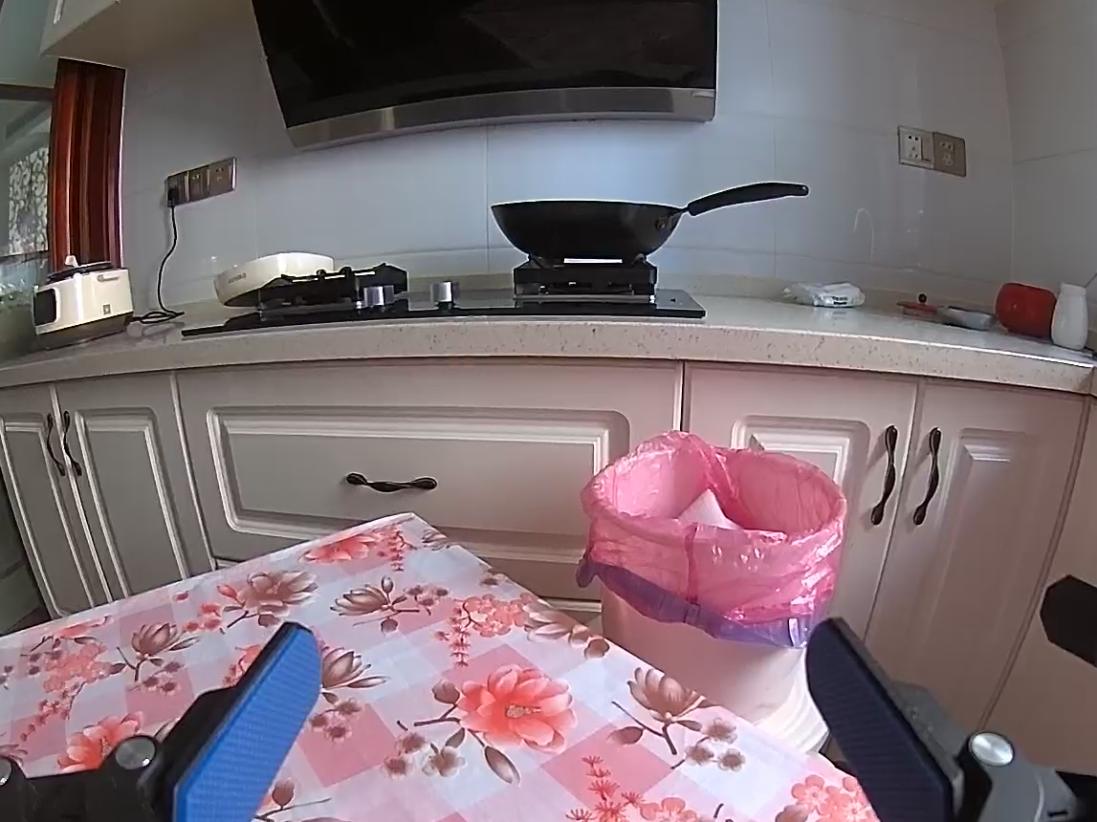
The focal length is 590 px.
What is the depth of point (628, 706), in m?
0.361
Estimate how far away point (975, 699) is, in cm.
77.0
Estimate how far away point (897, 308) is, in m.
1.019
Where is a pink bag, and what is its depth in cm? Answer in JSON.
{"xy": [755, 582], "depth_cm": 42.3}
